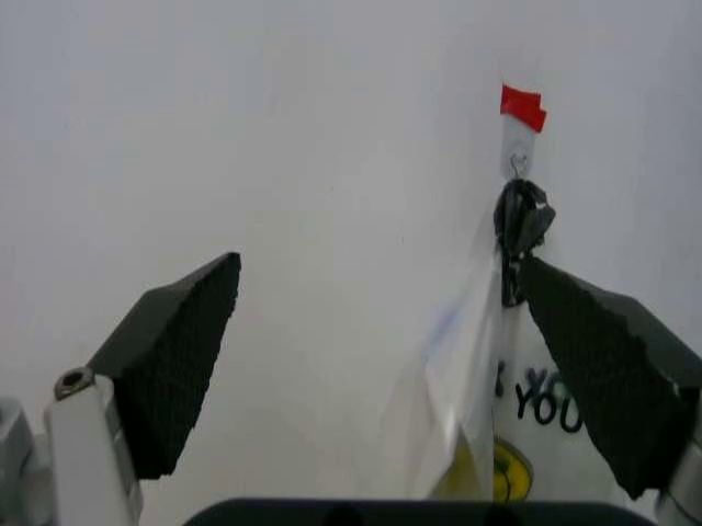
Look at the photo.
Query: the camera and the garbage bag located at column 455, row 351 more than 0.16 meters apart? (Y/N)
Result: Y
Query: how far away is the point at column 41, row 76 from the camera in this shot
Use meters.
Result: 0.339 meters from the camera.
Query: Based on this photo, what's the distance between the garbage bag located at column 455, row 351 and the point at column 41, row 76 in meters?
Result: approx 0.461 meters
